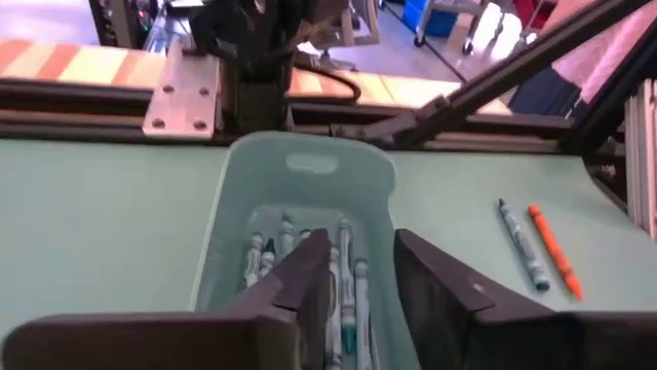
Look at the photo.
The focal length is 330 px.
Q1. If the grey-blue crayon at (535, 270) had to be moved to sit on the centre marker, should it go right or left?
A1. Left

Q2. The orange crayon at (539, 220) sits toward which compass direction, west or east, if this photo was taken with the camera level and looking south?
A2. West

